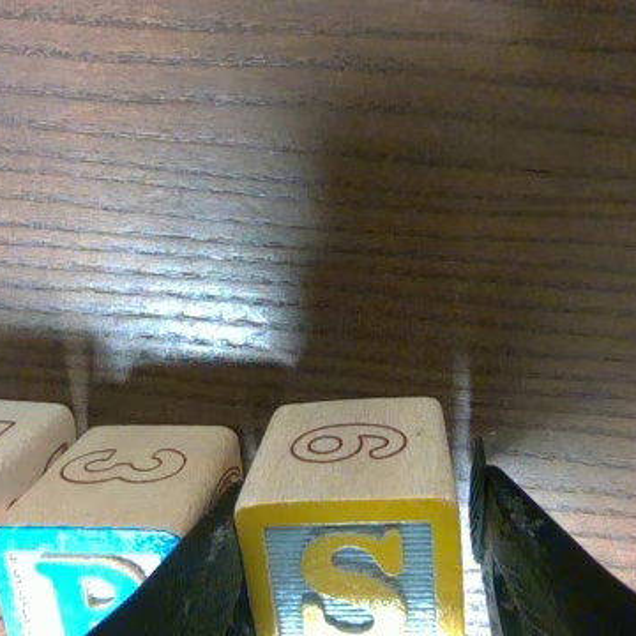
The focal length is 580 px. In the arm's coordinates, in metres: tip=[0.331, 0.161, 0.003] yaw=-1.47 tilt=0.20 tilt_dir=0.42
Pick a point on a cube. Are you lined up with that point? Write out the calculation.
Cube: pixel (347, 509)
Going straight down, the gripper lands at: (350, 525)
Error right in the image ≈ 0.001 m
Error up in the image ≈ 0.013 m
Image right, in the arm's axes = (cos(yaw), sin(yaw)) = (cos(-1.47), sin(-1.47)) = (0.101, -0.995)
Image up, in the arm's axes = (-sin(yaw), cos(yaw)) = (0.995, 0.101)
Move = error right * image right + error up * image up = 0.001 * (0.101, -0.995) + 0.013 * (0.995, 0.101) = (0.013, 0.000) m
New position = tip + move = (0.331, 0.161) + (0.013, 0.000) = (0.344, 0.161) m
Length of the move = sqrt(0.013^2 + 0.000^2) = 0.013 m
Lined up (within 0.02 m)? 0.013 < 0.02, so yes
